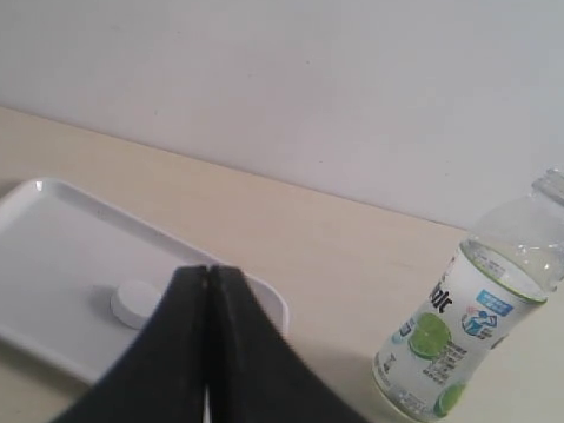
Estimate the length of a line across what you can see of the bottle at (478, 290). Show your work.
True span: about 6.5 cm
Edge pixels: (448, 264), (517, 324)
Apparent span = sqrt((517 - 448)^2 + (324 - 264)^2) = 91 px
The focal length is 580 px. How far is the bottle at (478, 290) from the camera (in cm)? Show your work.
Depth = focal length * true span / apparent span = 580 * 6.5 / 91 = 41.4 cm
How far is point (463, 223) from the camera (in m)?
0.90
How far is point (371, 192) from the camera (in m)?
0.83
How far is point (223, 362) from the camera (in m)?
0.09
